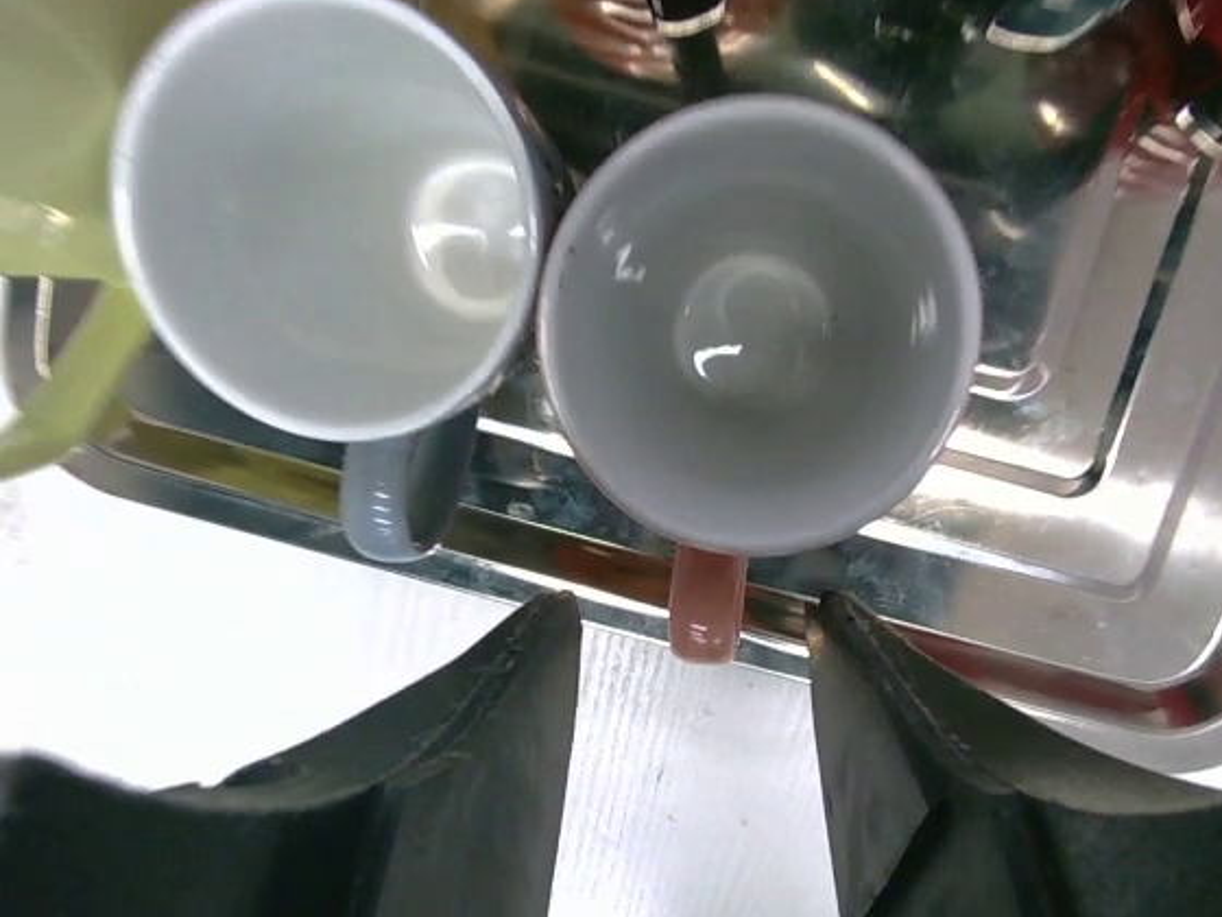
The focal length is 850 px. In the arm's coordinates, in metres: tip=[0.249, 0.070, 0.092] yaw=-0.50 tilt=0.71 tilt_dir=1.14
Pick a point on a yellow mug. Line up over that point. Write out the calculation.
Yellow mug: at (75, 29)
Going straight down, the gripper lands at: (698, 589)
Gap right in the image ~ -0.086 m
Gap up in the image ~ 0.089 m
Image right, in the arm's axes = (cos(yaw), sin(yaw)) = (cos(-0.50), sin(-0.50)) = (0.878, -0.479)
Image up, in the arm's axes = (-sin(yaw), cos(yaw)) = (0.479, 0.878)
Move = gap right * image right + gap up * image up = -0.086 * (0.878, -0.479) + 0.089 * (0.479, 0.878) = (-0.033, 0.119) m
New position = tip + move = (0.249, 0.070) + (-0.033, 0.119) = (0.216, 0.189) m
Length of the move = sqrt((-0.033)**2 + 0.119**2) = 0.123 m
Lined up already (within 0.02 m)? 0.123 >= 0.02, so no
